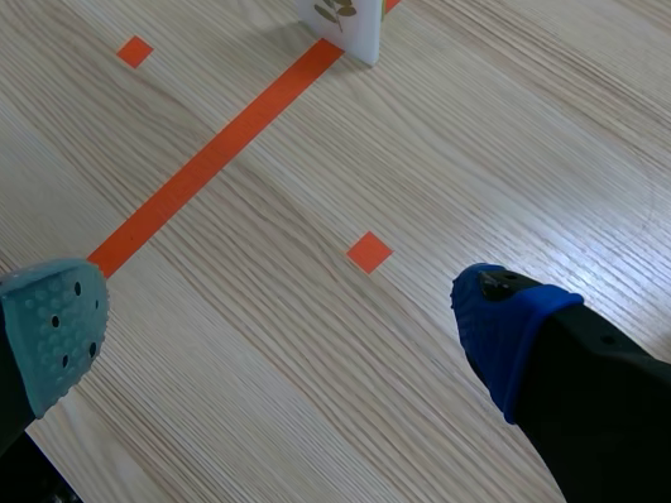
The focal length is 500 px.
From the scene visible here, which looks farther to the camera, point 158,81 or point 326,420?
point 158,81

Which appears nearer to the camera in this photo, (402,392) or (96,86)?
(402,392)

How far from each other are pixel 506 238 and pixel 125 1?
0.315 meters

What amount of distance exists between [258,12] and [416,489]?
0.326 meters

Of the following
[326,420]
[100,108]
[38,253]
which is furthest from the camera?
[100,108]

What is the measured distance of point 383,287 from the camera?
29.3cm

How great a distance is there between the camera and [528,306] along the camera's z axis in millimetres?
93

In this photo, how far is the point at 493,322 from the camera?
10.3cm

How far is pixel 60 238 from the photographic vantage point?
0.306 m

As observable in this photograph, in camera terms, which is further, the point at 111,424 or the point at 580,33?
the point at 580,33

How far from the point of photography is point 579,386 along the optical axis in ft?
0.269

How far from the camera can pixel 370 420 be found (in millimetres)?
271

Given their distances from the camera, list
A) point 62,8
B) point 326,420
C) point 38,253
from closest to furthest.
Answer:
point 326,420
point 38,253
point 62,8

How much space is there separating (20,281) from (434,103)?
0.941 feet

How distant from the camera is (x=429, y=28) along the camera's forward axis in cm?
34.4

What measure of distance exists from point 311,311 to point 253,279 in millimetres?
40

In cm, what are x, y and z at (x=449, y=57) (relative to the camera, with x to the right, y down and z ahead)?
(7.6, -13.1, 33.7)

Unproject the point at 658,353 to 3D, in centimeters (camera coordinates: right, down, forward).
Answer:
(18.2, 5.7, 27.6)

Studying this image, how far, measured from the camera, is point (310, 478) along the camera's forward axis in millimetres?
262

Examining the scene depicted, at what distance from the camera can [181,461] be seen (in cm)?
26.6

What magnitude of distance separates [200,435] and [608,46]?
0.359m

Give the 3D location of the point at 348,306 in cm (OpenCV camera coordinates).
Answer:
(0.7, 3.2, 29.0)

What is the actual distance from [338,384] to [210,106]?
0.199 metres
